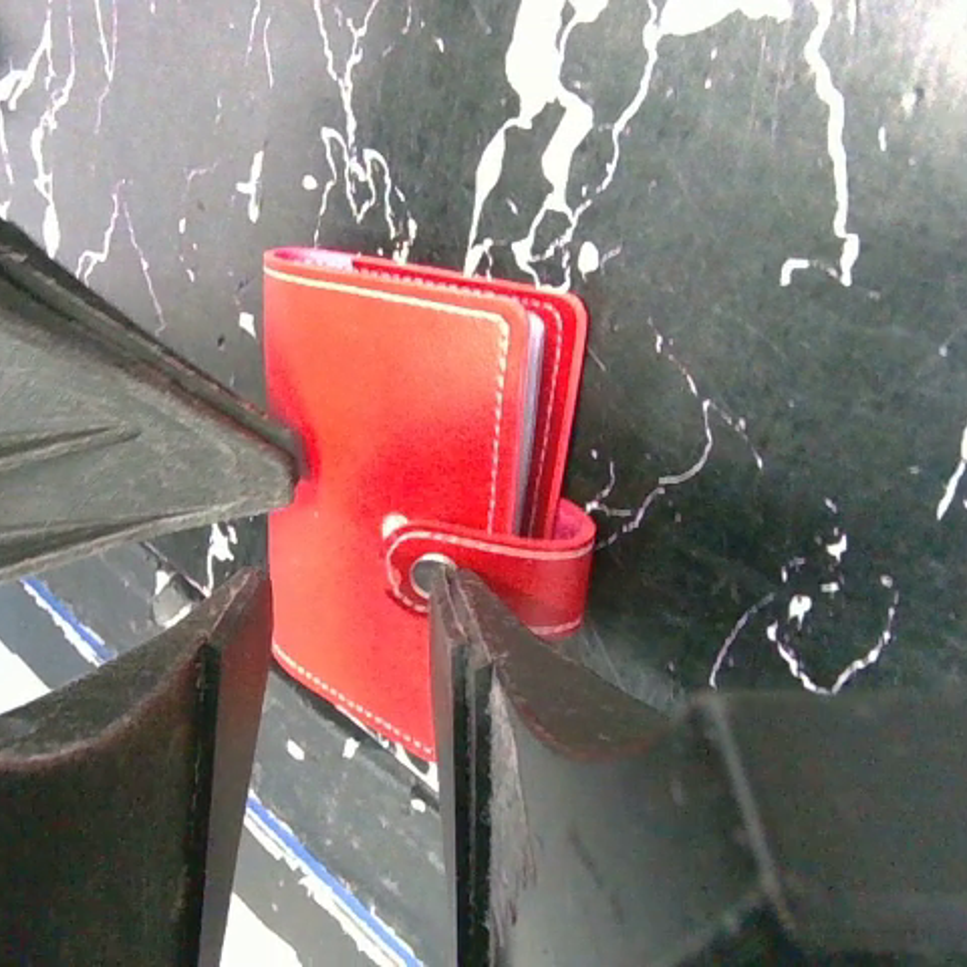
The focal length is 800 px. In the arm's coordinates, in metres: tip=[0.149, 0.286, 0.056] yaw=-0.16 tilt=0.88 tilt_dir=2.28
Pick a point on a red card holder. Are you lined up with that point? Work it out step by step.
Red card holder: pixel (397, 363)
Going straight down, the gripper lands at: (398, 556)
Gap right in the image ≈ -0.004 m
Gap up in the image ≈ 0.038 m
Image right, in the arm's axes = (cos(yaw), sin(yaw)) = (cos(-0.16), sin(-0.16)) = (0.987, -0.159)
Image up, in the arm's axes = (-sin(yaw), cos(yaw)) = (0.159, 0.987)
Move = gap right × image right + gap up × image up = -0.004 × (0.987, -0.159) + 0.038 × (0.159, 0.987) = (0.002, 0.038) m
New position = tip + move = (0.149, 0.286) + (0.002, 0.038) = (0.151, 0.324) m
Distance to move = √(0.002² + 0.038²) = 0.038 m
Lined up (within 0.02 m)? 0.038 ≥ 0.02, so no
